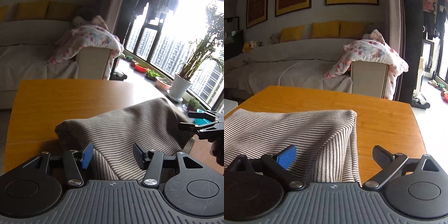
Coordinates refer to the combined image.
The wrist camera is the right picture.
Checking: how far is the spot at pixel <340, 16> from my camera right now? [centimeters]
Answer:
136.5 cm.
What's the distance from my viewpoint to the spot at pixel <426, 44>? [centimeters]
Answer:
92.7 cm.
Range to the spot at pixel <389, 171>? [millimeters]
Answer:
69 mm.
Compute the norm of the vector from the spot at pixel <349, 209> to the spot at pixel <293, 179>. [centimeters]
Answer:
3.4 cm.
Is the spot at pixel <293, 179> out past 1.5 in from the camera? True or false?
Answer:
True.
